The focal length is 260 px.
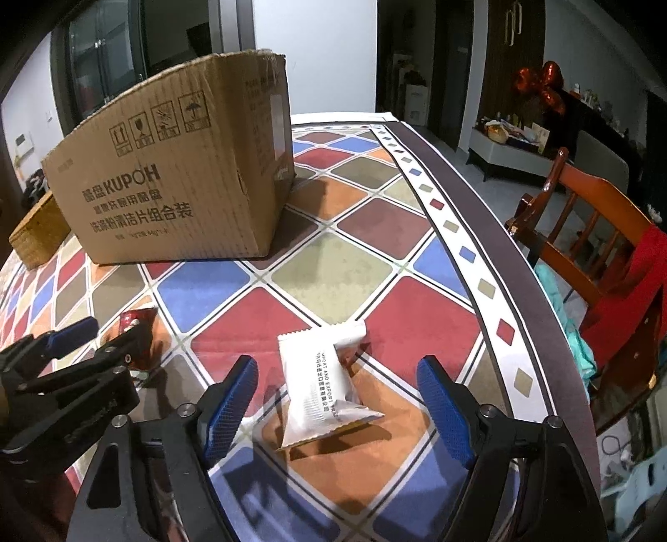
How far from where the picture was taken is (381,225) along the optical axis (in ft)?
0.721

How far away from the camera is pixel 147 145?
10.9 cm

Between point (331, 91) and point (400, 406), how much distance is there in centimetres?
139.4

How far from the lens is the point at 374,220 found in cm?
22.4

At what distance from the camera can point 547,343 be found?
0.137 metres

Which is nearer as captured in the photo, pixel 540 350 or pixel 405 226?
pixel 540 350

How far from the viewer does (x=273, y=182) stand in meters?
0.190

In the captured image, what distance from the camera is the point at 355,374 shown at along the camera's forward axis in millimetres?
136

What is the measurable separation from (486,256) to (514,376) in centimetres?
10.6

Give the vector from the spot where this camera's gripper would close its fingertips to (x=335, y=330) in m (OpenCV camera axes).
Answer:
(-0.002, -0.014, 0.002)

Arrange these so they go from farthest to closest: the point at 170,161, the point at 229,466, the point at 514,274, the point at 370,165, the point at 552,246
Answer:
the point at 552,246 → the point at 370,165 → the point at 514,274 → the point at 170,161 → the point at 229,466

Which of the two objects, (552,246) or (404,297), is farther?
(552,246)

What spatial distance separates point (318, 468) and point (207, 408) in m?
0.066

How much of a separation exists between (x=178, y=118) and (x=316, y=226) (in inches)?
5.71

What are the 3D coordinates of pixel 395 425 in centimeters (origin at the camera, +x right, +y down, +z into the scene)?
(3.0, 7.1, 11.7)

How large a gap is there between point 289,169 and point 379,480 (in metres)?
0.271

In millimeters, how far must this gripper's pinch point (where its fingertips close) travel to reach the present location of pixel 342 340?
11

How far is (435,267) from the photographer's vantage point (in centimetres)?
18.5

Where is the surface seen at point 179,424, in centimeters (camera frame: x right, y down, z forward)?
(-5.0, 4.4, 6.2)

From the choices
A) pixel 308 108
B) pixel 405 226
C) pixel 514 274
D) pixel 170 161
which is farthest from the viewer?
pixel 308 108

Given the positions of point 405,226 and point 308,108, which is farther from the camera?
point 308,108

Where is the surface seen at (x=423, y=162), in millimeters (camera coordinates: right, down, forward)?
(117, -170, 308)

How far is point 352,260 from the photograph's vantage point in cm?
19.2

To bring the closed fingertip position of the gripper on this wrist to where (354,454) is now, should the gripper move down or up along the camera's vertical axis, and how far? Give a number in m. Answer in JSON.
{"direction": "down", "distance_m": 0.046}

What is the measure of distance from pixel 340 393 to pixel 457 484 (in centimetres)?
8.3

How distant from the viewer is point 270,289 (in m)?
0.176

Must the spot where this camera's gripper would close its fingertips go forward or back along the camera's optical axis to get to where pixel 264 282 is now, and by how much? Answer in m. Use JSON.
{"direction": "forward", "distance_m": 0.051}
